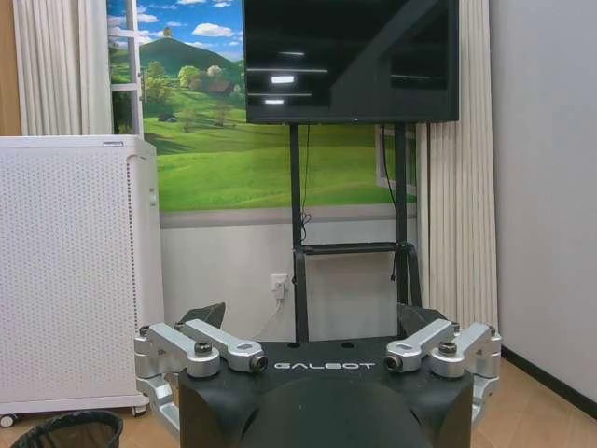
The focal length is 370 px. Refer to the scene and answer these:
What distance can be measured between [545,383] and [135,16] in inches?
97.57

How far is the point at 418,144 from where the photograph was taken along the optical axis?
5.790ft

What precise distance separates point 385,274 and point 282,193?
0.683 metres

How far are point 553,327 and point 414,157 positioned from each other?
966 millimetres

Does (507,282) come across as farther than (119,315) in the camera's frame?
Yes

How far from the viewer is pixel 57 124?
1604mm

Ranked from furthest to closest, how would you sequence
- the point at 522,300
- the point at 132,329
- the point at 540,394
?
1. the point at 522,300
2. the point at 540,394
3. the point at 132,329

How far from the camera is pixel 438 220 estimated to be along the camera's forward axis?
1751mm

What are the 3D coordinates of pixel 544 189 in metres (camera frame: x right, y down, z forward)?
(1.028, -0.154, 1.480)

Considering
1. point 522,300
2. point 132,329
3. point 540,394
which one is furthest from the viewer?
point 522,300

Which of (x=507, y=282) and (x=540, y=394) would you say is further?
(x=507, y=282)

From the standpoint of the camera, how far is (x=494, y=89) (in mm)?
1747

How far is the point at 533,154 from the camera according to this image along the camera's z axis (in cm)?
153.4

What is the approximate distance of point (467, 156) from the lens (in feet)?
5.708

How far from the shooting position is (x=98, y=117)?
5.346ft

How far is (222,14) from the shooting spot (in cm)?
177.3

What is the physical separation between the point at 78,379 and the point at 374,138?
1.652 m

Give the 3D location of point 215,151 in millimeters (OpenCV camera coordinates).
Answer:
(-386, -372, 1813)

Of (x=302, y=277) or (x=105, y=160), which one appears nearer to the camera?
(x=105, y=160)

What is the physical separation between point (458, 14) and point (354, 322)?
152.7cm

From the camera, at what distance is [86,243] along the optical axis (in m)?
1.291

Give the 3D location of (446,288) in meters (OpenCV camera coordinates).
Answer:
(0.744, 0.304, 1.770)

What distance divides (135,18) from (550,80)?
6.098 ft
